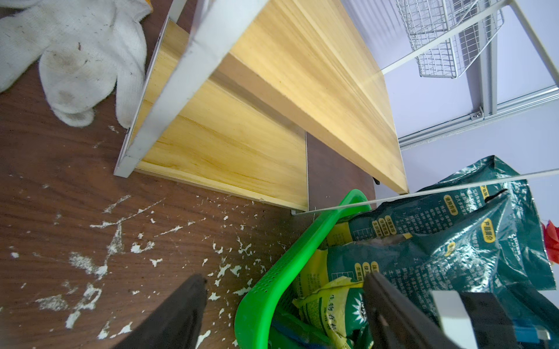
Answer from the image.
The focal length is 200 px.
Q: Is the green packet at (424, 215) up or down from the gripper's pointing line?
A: Down.
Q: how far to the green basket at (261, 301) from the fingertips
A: 13.1 cm.
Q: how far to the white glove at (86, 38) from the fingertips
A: 28.8 cm.
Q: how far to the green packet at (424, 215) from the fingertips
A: 25.9 cm.
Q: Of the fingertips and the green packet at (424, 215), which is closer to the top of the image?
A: The green packet at (424, 215).
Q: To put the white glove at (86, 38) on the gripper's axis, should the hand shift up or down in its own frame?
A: Up.
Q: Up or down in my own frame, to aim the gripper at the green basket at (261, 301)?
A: Down.
